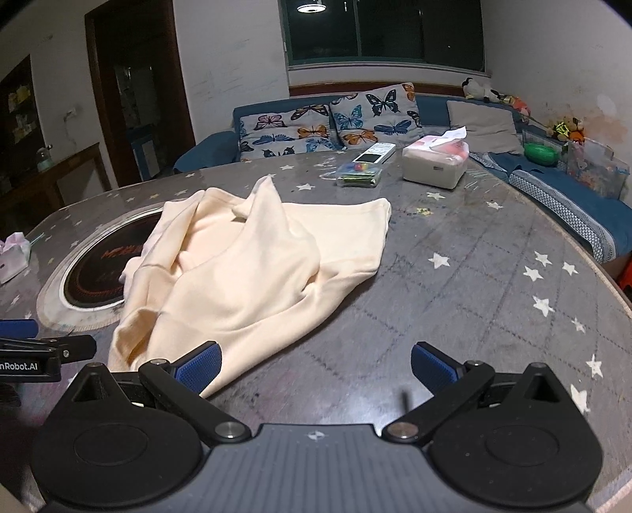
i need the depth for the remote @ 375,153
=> around 522 mm
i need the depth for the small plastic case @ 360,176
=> around 416 mm
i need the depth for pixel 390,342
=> around 195 mm
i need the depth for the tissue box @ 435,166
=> around 387 mm
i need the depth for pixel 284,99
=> around 1879 mm
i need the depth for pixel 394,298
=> around 229 mm
